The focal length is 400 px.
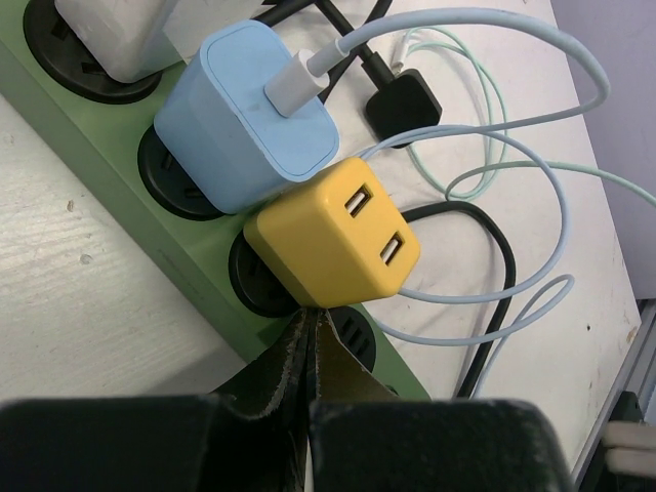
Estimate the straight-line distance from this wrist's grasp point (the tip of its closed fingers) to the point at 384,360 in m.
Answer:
0.04

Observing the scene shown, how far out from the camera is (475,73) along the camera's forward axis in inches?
12.38

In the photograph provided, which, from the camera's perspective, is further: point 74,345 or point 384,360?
point 384,360

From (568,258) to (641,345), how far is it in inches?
8.26

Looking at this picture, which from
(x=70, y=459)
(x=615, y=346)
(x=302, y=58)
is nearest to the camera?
(x=70, y=459)

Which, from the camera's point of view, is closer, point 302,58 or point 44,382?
point 302,58

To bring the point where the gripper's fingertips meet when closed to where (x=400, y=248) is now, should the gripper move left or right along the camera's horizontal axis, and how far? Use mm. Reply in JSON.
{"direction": "right", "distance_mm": 28}

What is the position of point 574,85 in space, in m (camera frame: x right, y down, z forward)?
(0.283, -0.193, 0.466)

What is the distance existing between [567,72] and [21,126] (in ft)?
1.70

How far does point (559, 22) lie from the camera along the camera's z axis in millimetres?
520

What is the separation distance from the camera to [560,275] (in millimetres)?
365

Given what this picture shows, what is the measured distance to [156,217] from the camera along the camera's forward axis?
12.2cm

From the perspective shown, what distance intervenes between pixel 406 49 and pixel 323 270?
0.657 feet

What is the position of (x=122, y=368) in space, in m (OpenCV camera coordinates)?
(-0.071, 0.040, 0.133)

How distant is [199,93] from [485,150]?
259mm

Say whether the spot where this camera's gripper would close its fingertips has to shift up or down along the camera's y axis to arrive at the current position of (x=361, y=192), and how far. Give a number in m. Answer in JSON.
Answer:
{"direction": "up", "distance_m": 0.041}

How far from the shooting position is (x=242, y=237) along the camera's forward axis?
0.438 ft

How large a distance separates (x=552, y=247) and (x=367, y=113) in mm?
236

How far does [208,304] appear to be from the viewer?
0.14 metres

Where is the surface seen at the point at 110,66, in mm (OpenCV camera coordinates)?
(-63, -51, 111)

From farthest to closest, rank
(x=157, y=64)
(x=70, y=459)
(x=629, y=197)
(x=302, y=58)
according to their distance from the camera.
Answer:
1. (x=629, y=197)
2. (x=157, y=64)
3. (x=302, y=58)
4. (x=70, y=459)

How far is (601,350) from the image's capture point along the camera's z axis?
1.341ft

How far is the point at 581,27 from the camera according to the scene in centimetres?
50.7

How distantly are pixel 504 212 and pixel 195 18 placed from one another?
0.885 ft

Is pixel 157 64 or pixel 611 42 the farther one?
pixel 611 42

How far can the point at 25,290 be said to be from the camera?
0.12 meters

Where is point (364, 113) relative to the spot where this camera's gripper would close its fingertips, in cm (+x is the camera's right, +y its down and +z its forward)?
(2.5, -10.2, 7.9)
